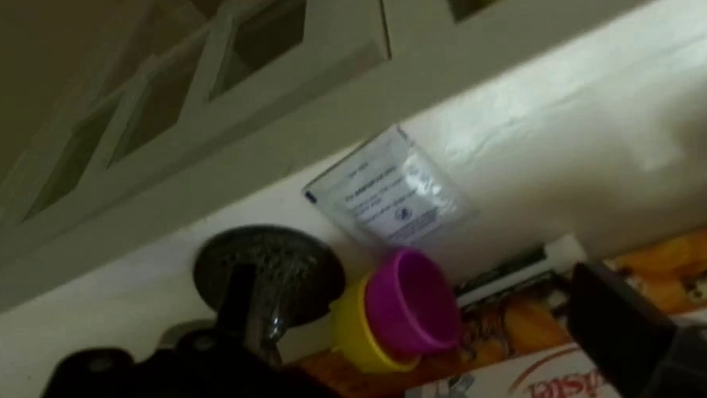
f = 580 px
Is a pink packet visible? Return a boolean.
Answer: false
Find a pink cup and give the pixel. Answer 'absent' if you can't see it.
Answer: <412, 301>
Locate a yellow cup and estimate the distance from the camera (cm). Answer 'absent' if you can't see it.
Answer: <366, 329>, 31.6 cm
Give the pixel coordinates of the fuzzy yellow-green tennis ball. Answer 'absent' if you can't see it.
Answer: absent
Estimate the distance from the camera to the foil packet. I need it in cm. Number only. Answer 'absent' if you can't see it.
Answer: 31.1
